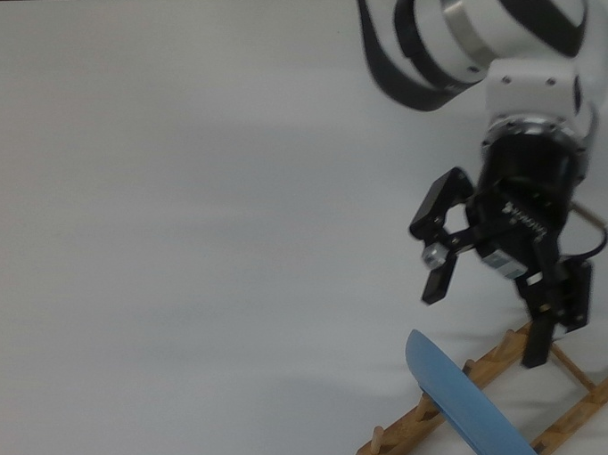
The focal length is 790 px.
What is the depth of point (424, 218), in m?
0.572
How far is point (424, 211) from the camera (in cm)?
57.5
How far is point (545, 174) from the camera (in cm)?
58.9
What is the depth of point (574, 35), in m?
0.634
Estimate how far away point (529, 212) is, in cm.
60.3
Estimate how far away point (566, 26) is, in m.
0.626
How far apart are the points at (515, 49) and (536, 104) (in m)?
0.062
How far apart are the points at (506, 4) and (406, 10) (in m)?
0.098
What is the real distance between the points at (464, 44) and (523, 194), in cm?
13.9
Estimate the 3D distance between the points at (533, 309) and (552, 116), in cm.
14.9
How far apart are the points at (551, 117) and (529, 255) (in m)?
0.111
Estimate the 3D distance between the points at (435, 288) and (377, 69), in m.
0.252
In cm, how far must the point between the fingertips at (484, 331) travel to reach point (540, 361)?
4.6
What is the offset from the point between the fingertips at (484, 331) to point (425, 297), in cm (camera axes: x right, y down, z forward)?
-4.2, -2.4, -0.7
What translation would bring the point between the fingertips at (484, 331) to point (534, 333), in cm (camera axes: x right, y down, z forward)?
4.1, 0.3, 2.7
